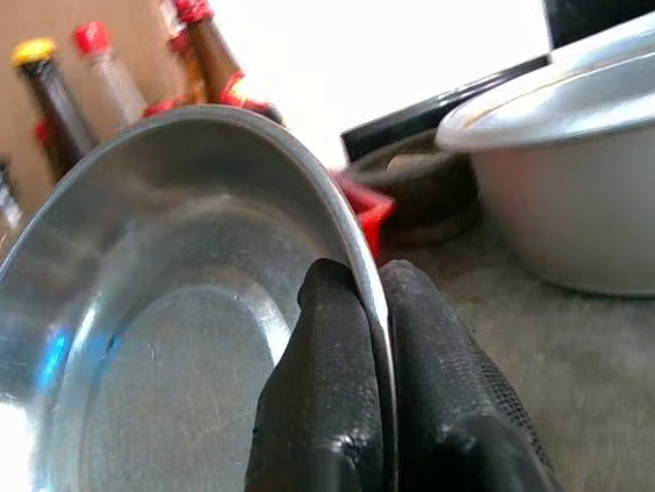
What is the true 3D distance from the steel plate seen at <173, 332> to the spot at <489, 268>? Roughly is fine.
274 mm
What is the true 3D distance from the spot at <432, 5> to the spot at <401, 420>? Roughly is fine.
556 mm
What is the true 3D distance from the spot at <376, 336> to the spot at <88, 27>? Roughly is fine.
422 mm
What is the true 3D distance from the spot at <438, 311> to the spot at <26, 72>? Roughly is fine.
368 mm
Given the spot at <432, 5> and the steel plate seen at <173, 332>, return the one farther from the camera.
the spot at <432, 5>
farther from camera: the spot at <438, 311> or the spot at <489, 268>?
the spot at <489, 268>
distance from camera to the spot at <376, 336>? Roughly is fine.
72 mm
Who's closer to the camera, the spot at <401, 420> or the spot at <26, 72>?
the spot at <401, 420>
